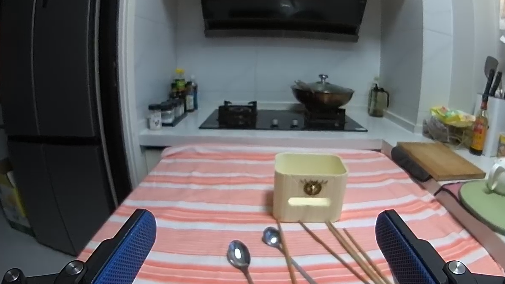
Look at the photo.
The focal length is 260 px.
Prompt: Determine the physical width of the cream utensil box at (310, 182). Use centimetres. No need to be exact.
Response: ~15 centimetres.

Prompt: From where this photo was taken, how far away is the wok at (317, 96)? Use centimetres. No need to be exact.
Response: ~115 centimetres.

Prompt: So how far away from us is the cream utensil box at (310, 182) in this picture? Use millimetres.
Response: ~534 millimetres.

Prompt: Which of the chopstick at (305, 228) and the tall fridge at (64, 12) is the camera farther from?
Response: The tall fridge.

